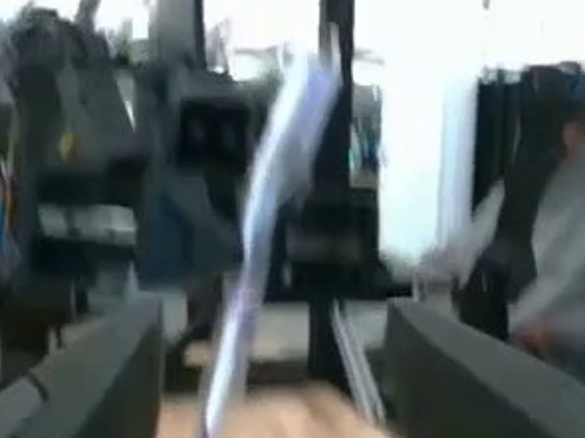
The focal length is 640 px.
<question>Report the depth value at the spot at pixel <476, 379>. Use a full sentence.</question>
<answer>The distance from the camera to the spot at pixel <476, 379> is 7.9 cm.</answer>
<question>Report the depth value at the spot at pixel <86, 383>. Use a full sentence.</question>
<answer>The distance from the camera to the spot at pixel <86, 383> is 7.1 cm.</answer>
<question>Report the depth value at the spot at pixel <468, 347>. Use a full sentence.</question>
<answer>The distance from the camera to the spot at pixel <468, 347> is 8.8 cm.</answer>
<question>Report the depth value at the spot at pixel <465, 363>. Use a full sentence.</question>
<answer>The distance from the camera to the spot at pixel <465, 363> is 8.3 cm.</answer>
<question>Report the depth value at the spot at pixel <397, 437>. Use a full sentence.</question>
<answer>The distance from the camera to the spot at pixel <397, 437> is 73.9 cm.</answer>
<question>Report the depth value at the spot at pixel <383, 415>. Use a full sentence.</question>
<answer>The distance from the camera to the spot at pixel <383, 415> is 77.2 cm.</answer>
